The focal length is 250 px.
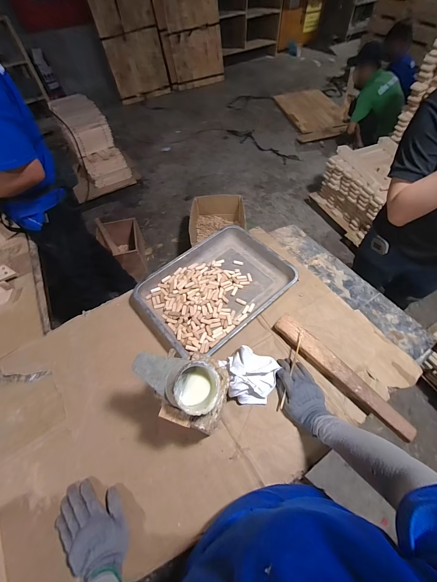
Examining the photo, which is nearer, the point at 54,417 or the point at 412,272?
the point at 54,417

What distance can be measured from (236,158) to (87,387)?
237.8 centimetres

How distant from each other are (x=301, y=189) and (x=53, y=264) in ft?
6.25

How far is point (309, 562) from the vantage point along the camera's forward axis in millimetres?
213

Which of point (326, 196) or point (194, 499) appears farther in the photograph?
point (326, 196)

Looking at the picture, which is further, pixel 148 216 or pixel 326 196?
pixel 148 216

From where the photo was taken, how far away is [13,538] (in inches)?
18.51

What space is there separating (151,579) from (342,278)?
77.5 cm

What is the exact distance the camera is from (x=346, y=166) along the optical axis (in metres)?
1.55

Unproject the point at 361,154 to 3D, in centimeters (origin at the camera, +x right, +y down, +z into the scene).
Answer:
(93.6, -89.6, 164.9)

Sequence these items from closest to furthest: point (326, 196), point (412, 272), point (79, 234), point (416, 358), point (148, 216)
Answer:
point (416, 358)
point (412, 272)
point (79, 234)
point (326, 196)
point (148, 216)

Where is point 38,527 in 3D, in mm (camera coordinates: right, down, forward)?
(-332, 437, 479)

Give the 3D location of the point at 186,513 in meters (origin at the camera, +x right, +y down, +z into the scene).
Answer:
(-0.060, 0.412, 0.480)

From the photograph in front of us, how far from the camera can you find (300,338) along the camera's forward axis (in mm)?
622

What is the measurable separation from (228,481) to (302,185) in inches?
85.42

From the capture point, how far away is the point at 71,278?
990 mm

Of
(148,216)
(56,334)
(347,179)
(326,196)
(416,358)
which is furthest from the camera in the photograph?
(148,216)

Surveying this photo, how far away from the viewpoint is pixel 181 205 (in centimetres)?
202.4

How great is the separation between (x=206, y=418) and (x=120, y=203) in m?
2.02

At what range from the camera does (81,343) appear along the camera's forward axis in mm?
658

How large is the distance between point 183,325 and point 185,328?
0.46 inches

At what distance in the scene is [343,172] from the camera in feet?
5.08

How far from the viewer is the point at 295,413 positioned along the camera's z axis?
53.5 centimetres
